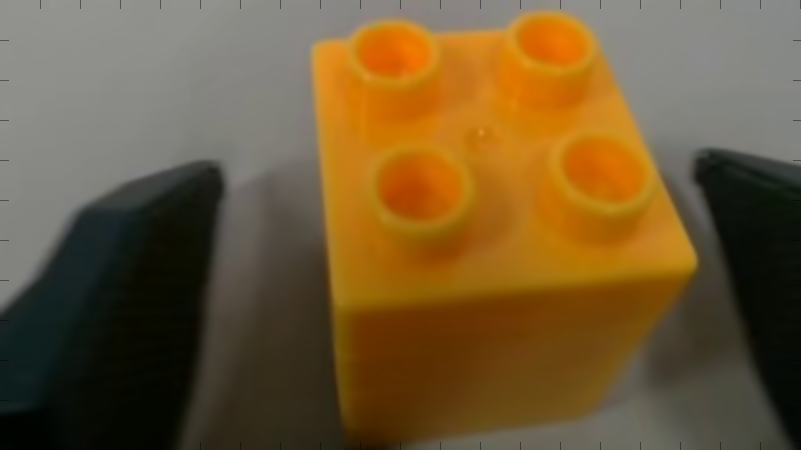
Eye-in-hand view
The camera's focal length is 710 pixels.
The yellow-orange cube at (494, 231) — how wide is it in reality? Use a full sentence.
Edge to edge, the yellow-orange cube at (494, 231) spans 3.6 cm.
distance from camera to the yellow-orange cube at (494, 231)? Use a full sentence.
The yellow-orange cube at (494, 231) has a depth from the camera of 7.1 cm.
